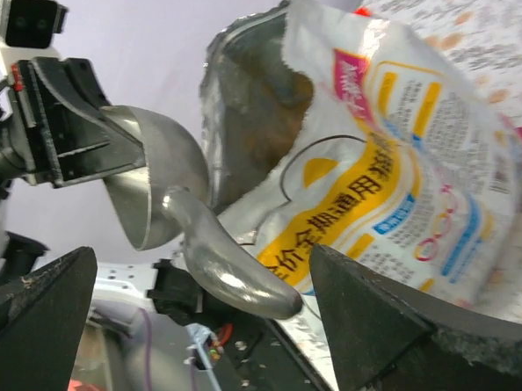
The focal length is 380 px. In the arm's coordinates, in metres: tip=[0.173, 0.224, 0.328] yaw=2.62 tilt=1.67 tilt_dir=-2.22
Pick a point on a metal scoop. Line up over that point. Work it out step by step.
Metal scoop: pixel (158, 192)
Going straight down, the gripper lands at: (202, 252)
Offset right in the image ≈ -0.015 m
Offset up in the image ≈ 0.041 m
Image right, in the arm's axes = (cos(yaw), sin(yaw)) = (cos(2.62), sin(2.62)) = (-0.867, 0.498)
Image up, in the arm's axes = (-sin(yaw), cos(yaw)) = (-0.498, -0.867)
Move = offset right × image right + offset up × image up = -0.015 × (-0.867, 0.498) + 0.041 × (-0.498, -0.867) = (-0.007, -0.043) m
New position = tip + move = (0.173, 0.224) + (-0.007, -0.043) = (0.166, 0.181) m
Length of the move = √((-0.007)² + (-0.043)²) = 0.044 m
Lined up to begin with (within 0.02 m)? 0.044 ≥ 0.02, so no
